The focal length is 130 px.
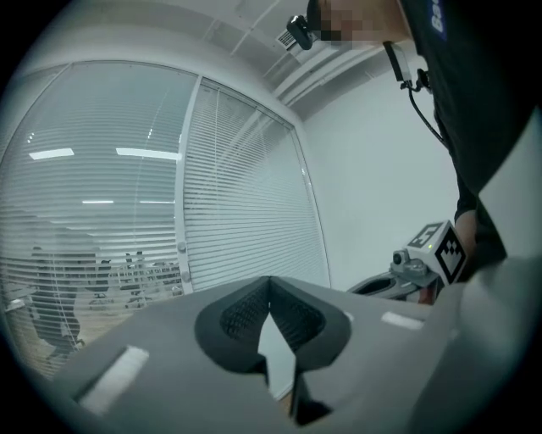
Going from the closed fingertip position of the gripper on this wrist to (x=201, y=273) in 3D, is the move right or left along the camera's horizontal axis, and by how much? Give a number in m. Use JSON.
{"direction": "left", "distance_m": 0.252}

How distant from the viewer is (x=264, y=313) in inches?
3.74

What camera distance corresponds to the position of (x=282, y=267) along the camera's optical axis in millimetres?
641

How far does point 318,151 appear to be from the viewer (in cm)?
112.9

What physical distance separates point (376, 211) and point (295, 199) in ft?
2.020

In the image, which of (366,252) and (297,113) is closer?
(366,252)

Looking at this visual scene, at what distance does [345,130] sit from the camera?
957 mm

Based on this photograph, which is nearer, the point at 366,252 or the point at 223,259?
the point at 223,259

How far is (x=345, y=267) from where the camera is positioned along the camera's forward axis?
876mm

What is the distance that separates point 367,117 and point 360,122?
3.57 inches

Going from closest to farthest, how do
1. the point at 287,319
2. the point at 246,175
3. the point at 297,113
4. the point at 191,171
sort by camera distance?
the point at 287,319, the point at 191,171, the point at 246,175, the point at 297,113

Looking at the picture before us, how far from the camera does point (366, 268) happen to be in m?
0.780

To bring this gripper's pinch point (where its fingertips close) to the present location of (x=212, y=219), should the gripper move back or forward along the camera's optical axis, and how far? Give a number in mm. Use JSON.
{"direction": "forward", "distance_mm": 359}

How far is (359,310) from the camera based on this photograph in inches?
1.87

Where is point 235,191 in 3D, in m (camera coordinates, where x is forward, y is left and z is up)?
(0.564, 0.161, 0.106)

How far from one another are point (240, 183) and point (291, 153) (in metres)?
0.609

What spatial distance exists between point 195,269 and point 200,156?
1.469 feet

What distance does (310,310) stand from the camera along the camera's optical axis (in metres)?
0.061

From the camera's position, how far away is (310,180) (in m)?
1.052

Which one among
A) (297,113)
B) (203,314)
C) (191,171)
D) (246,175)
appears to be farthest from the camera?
(297,113)

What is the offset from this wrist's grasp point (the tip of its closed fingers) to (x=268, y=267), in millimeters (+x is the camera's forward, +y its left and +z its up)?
(474, 24, -196)

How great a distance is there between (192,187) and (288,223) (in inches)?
20.87

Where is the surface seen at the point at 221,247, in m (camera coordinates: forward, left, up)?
(0.467, 0.193, -0.126)

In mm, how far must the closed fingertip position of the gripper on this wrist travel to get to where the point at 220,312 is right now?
67

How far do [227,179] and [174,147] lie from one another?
259 mm

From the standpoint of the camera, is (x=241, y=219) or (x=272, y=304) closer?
(x=272, y=304)

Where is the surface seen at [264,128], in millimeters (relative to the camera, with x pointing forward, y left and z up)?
(826, 49, 634)
